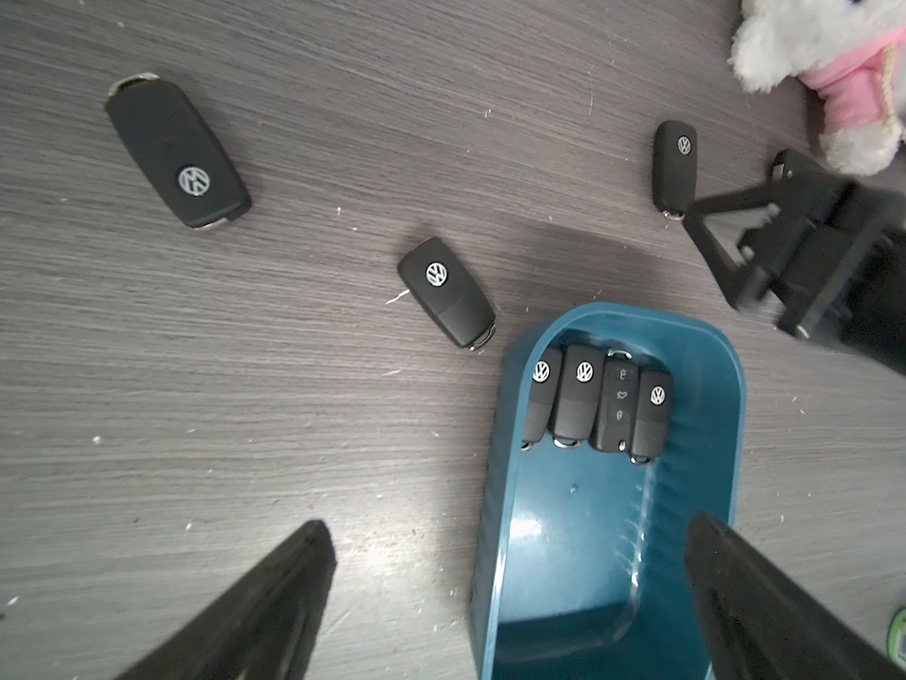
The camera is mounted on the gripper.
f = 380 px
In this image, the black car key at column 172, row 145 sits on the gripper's left.
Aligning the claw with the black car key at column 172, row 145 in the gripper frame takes 0.158 meters left and 0.079 meters up.
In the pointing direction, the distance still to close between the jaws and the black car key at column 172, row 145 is 0.137 meters.
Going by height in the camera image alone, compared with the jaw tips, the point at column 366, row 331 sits higher.
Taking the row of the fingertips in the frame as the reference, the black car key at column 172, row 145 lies above it.
